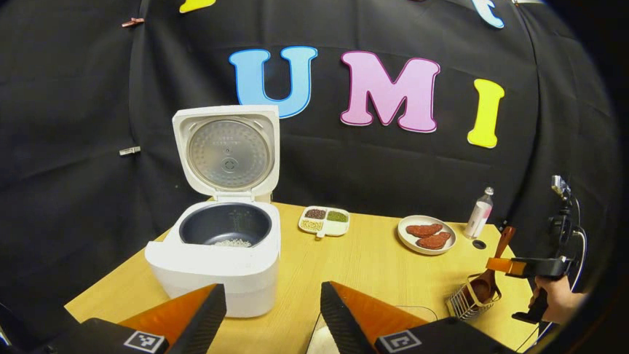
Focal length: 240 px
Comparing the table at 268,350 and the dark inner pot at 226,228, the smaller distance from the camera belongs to the table.
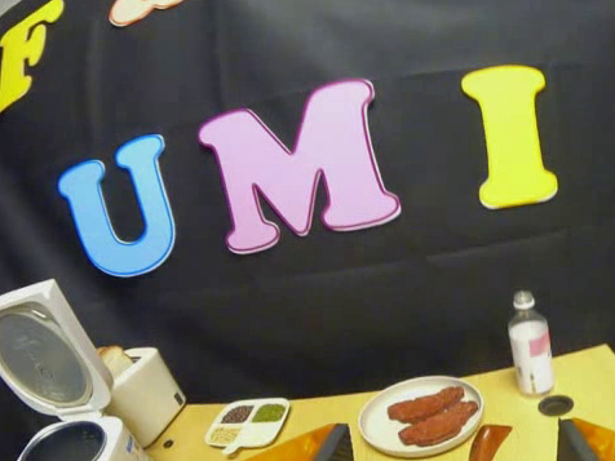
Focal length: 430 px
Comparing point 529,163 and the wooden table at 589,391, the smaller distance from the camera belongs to the wooden table at 589,391.
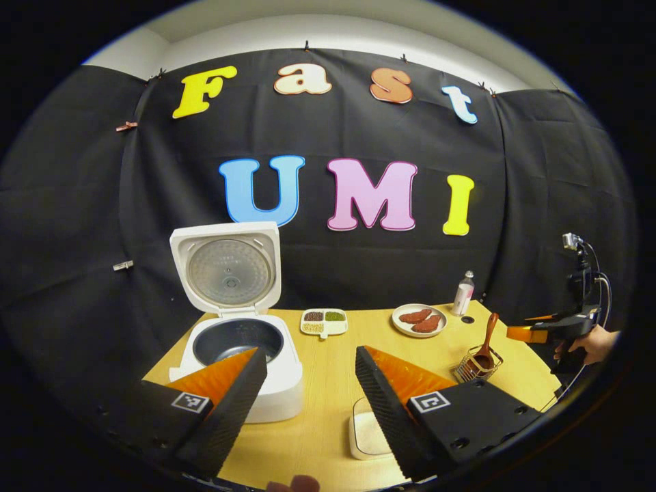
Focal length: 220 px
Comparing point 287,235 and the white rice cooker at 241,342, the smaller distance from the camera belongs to the white rice cooker at 241,342.
